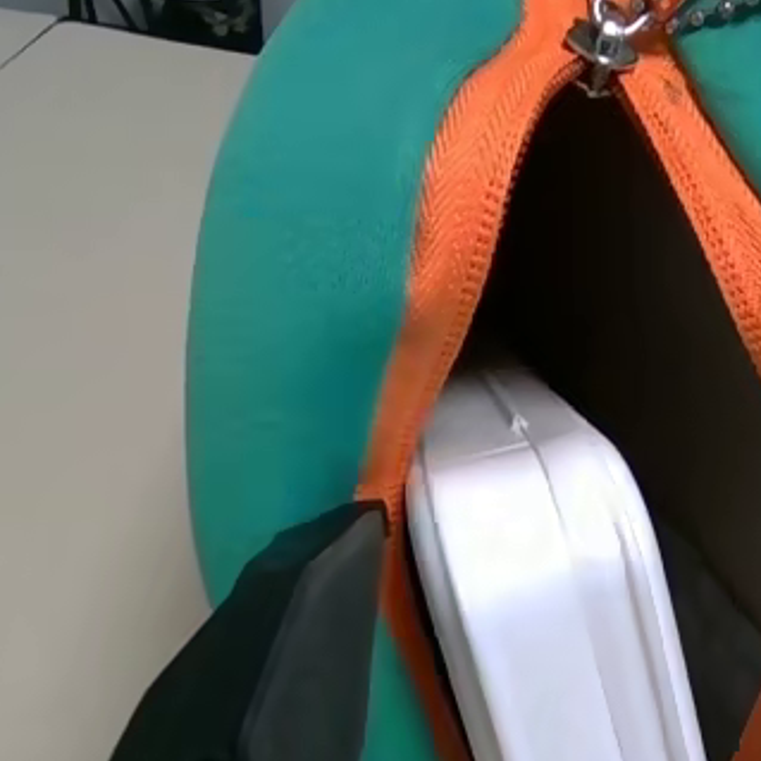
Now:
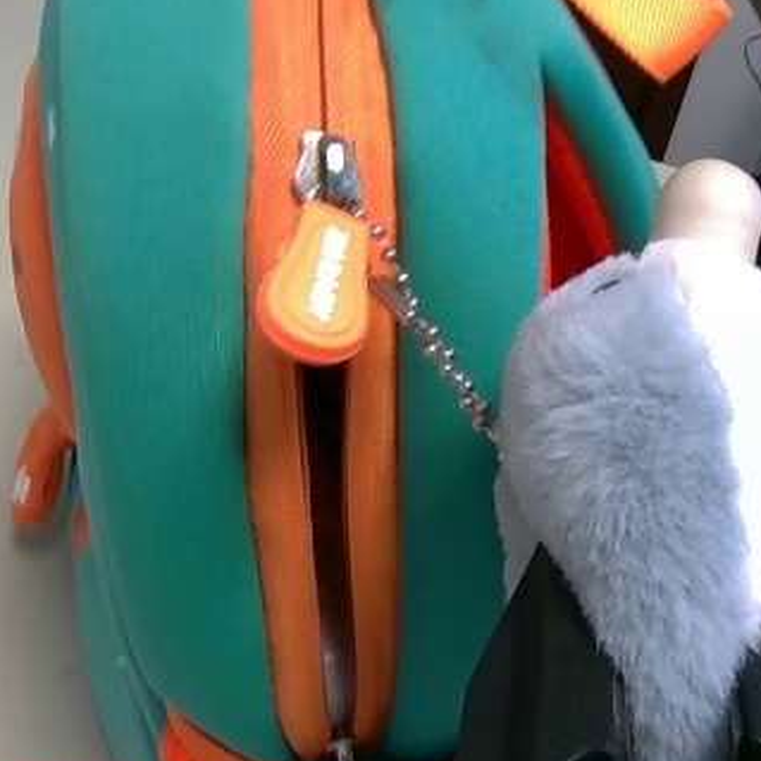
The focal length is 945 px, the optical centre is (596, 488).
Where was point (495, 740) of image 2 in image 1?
on the gripper
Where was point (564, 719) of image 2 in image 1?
on the gripper
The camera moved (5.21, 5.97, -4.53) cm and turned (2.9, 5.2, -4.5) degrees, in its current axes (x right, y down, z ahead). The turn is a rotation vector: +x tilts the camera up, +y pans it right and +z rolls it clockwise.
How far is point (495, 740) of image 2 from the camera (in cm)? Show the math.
Same point in image 1: it moves with the camera, so can't triangulate
Depth ≈ 8.3 cm
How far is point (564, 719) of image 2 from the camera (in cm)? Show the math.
Same point in image 1: it moves with the camera, so can't triangulate
Depth ≈ 8.2 cm
